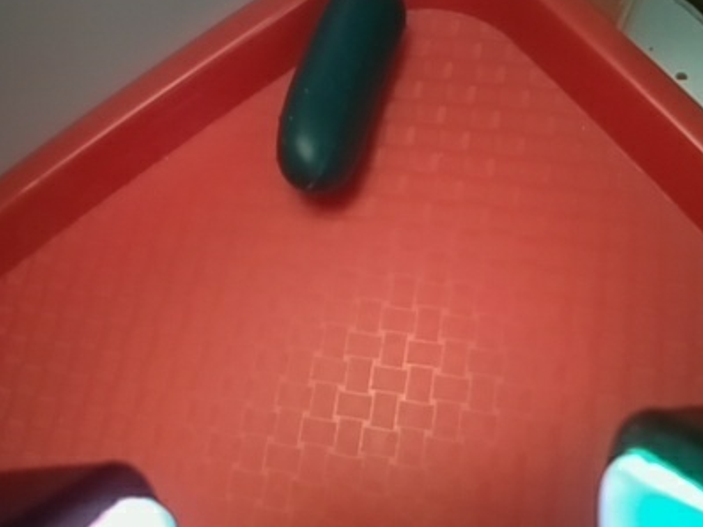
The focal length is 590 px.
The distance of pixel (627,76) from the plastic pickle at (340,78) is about 7.9 cm.
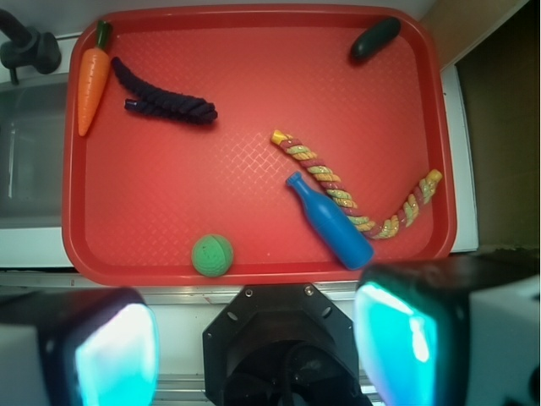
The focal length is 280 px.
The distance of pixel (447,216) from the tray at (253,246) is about 20.9 cm.
